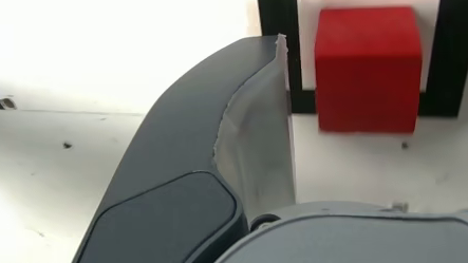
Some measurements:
Operator: 5.1 cm wide hole, the red cube pass or not
Options: Yes | No
Robot: Yes
Operator: Depth estimate for the red cube, please.
Options: 4.4 cm | 15.4 cm | 8.2 cm
Robot: 15.4 cm
